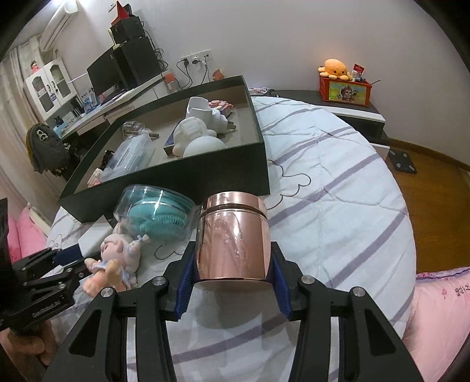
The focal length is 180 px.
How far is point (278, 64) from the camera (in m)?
0.922
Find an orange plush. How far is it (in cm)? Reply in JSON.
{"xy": [333, 69], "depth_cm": 68.8}
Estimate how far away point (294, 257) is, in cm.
11.7
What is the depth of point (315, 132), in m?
0.195
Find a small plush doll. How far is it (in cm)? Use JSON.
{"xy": [116, 268], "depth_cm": 10.4}
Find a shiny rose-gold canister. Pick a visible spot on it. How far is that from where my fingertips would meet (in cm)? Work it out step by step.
Where the fingertips would meet: at (233, 251), depth: about 12.9 cm
Shiny rose-gold canister: at (232, 238), depth: about 9.1 cm
Ahead = object depth - fingertip depth = 9.1 - 12.9 = -3.8 cm
Right of the fingertips: about -0.1 cm
Down from the fingertips: about -1.8 cm
Distance = sqrt(ahead^2 + right^2 + down^2) = sqrt((-3.8)^2 + (-0.1)^2 + (-1.8)^2) = 4.2 cm
